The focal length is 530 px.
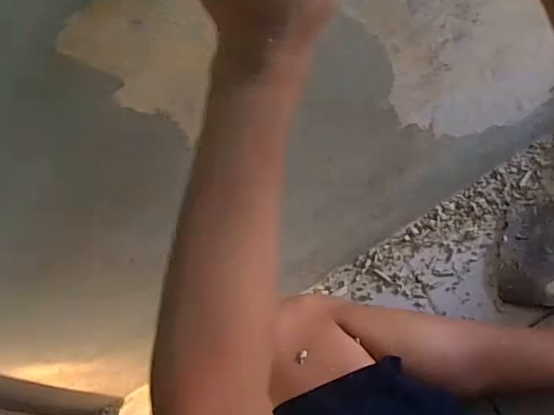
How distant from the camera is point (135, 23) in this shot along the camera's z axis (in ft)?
1.086

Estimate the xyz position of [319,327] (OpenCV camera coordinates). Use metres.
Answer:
(0.044, 0.134, 0.578)

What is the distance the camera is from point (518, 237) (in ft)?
2.080

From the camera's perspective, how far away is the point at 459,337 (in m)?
0.535

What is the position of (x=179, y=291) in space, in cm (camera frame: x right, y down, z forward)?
(-5.9, 5.1, 31.3)

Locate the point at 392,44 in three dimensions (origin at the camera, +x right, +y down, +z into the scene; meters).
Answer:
(0.097, -0.141, 0.433)

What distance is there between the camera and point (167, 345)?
31.9 cm

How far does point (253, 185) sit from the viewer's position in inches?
11.78

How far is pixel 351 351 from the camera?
0.553 metres

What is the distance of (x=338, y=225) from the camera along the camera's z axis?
65.7 cm

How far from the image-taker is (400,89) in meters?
0.486

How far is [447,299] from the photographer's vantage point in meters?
0.661
